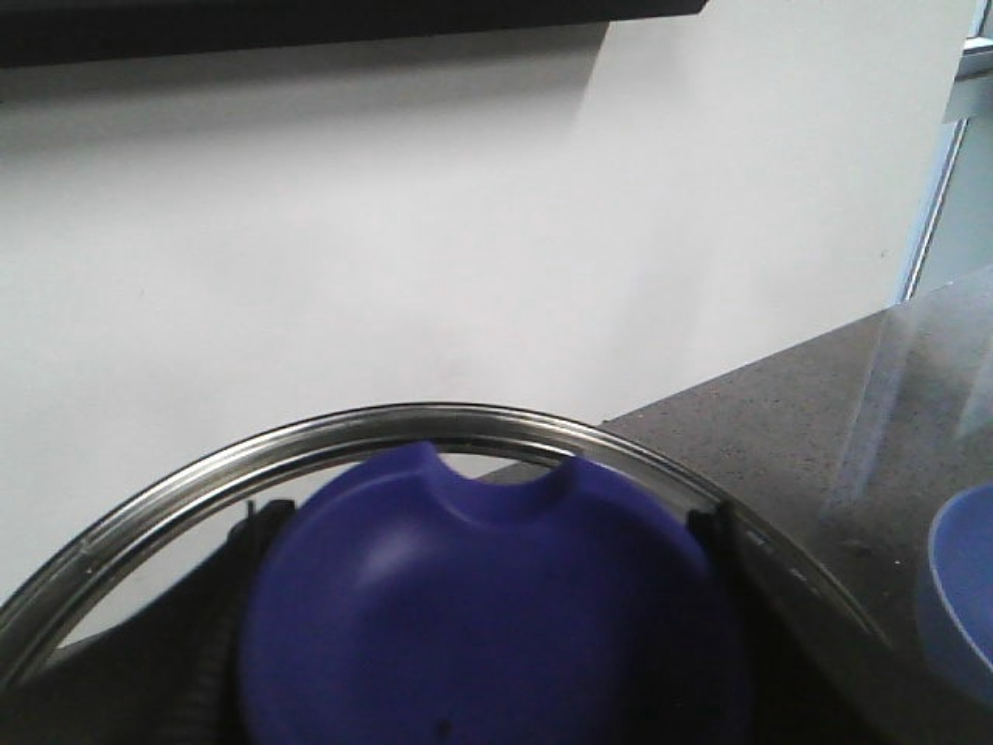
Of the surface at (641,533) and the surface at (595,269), the surface at (595,269) is lower.
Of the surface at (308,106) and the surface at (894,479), the surface at (308,106) is higher.
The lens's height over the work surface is 35 cm.
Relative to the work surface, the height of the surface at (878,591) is 0 cm.
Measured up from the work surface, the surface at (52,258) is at 21 cm.
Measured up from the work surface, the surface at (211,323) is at 16 cm.
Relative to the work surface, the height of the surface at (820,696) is 29 cm.
